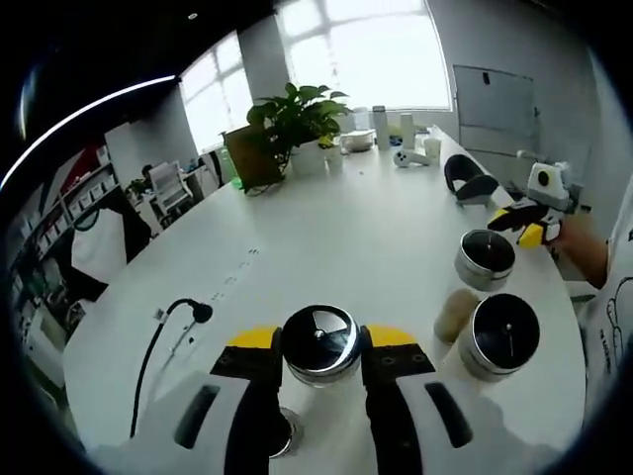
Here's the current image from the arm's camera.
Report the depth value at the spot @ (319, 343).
The spot @ (319, 343) sits 9.8 centimetres from the camera.

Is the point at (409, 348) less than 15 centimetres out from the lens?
yes

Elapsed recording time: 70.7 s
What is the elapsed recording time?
The elapsed recording time is 70.7 s.

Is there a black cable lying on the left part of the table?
Yes, there is.

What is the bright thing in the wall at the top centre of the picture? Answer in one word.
Window

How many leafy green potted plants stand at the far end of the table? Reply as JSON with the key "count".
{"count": 1}

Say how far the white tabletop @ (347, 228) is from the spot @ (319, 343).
distance from the white tabletop @ (347, 228) to the spot @ (319, 343) is roughly 33.9 centimetres

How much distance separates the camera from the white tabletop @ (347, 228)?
Relative to the camera, the white tabletop @ (347, 228) sits at a depth of 42.6 centimetres.

